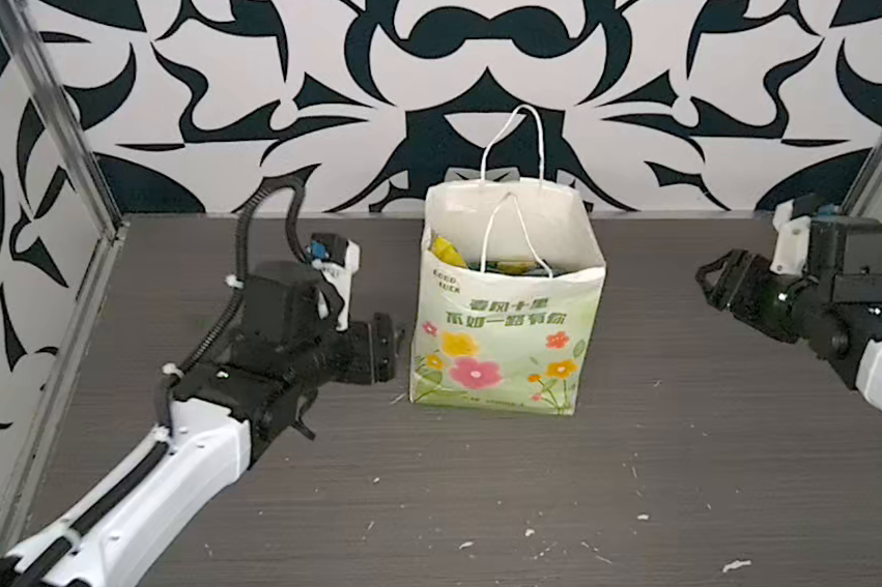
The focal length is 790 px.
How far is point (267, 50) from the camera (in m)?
1.058
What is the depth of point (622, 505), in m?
0.940
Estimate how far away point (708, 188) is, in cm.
126.0
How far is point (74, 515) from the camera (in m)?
0.479
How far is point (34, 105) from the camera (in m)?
1.081
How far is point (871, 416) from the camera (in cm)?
62.3
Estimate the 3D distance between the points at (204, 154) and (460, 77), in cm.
41.2
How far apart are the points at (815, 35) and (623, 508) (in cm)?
67.4
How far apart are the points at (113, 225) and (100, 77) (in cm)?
26.7
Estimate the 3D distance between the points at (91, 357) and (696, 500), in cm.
82.0
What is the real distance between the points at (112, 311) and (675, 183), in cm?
89.2
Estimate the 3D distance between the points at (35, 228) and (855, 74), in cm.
115.4
